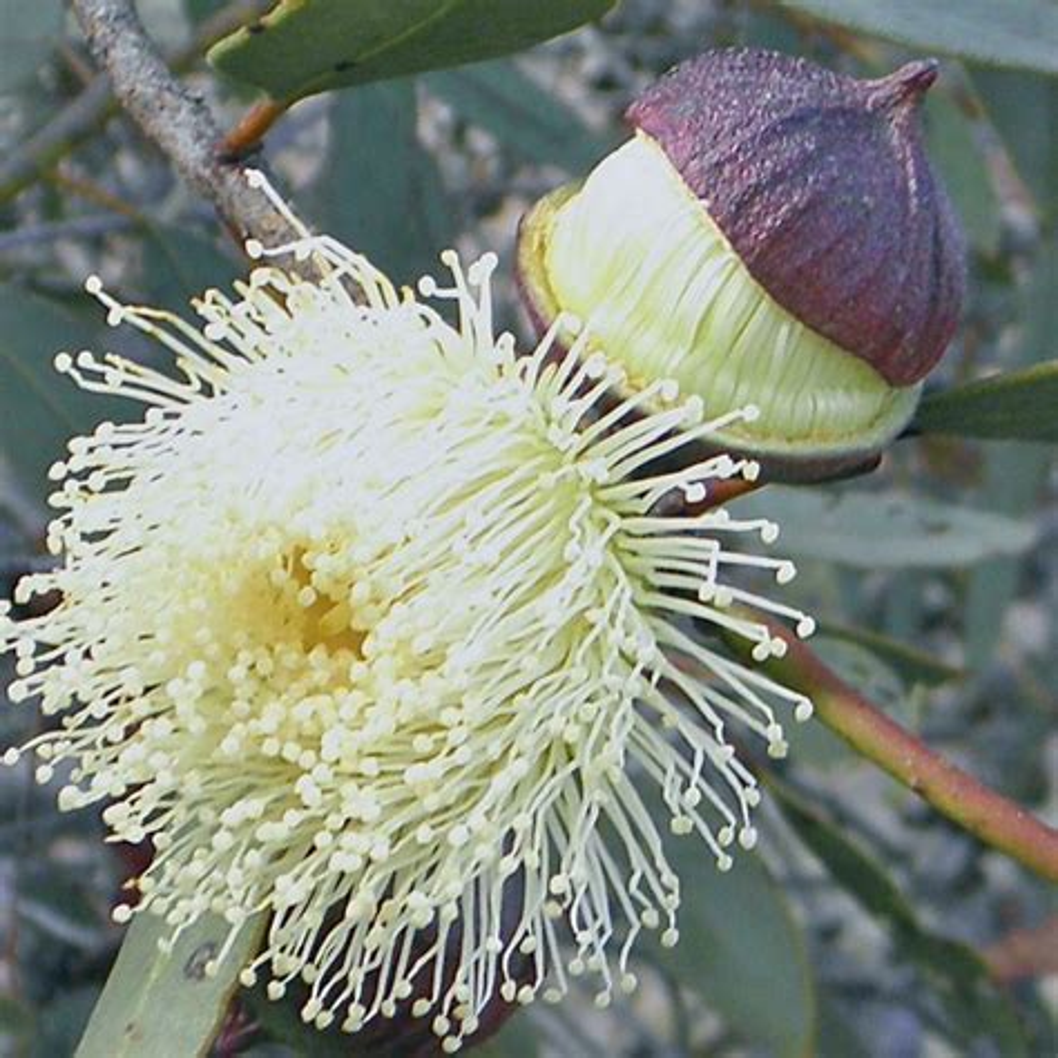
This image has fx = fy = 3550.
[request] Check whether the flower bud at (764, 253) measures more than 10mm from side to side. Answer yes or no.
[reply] Yes
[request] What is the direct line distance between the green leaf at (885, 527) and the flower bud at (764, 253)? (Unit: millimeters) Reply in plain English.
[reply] The real-world distance between the green leaf at (885, 527) and the flower bud at (764, 253) is approximately 105mm.
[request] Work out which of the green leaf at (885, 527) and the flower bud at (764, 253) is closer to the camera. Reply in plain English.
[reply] Of the green leaf at (885, 527) and the flower bud at (764, 253), the shallower in depth is the flower bud.
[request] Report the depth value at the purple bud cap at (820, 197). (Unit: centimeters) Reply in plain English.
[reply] The camera sees the purple bud cap at (820, 197) at a depth of 21.3cm.
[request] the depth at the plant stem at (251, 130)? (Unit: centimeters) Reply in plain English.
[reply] The plant stem at (251, 130) lies at roughly 22.8cm from the camera.
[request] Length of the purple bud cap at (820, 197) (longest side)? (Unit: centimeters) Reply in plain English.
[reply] The object referred to as the purple bud cap at (820, 197) is roughly 2.3cm long.
